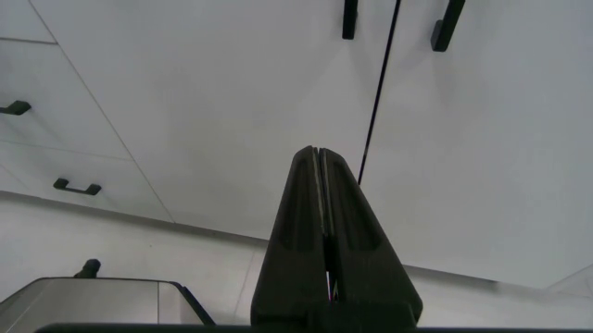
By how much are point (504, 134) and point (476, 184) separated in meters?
0.089

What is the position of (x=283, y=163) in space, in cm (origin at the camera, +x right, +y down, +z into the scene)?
(-1.9, -0.5, 42.9)

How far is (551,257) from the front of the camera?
482 millimetres

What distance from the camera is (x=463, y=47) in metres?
0.255

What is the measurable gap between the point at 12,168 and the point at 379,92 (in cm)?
77.3

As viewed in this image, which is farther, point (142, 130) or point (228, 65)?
point (142, 130)

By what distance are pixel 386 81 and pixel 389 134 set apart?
2.88 inches

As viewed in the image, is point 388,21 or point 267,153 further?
point 267,153

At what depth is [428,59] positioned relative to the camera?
27.0 centimetres

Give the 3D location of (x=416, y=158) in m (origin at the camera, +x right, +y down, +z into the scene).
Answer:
(0.146, -0.010, 0.370)

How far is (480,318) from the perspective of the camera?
62.7 centimetres

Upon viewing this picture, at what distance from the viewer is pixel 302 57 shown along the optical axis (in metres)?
0.289

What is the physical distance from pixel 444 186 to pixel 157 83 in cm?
38.3

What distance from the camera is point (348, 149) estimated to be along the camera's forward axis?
0.381 metres

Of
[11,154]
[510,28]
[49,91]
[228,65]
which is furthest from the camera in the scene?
[11,154]

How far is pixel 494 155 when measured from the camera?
13.48 inches

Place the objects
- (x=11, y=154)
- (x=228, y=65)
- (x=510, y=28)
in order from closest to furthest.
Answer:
(x=510, y=28)
(x=228, y=65)
(x=11, y=154)

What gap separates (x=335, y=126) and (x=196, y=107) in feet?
0.563

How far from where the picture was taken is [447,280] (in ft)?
2.214

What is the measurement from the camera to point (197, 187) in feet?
1.742

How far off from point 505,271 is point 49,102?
2.601ft

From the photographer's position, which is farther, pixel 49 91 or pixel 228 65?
pixel 49 91

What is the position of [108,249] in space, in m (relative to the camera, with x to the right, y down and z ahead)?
(-0.469, 0.205, 0.743)
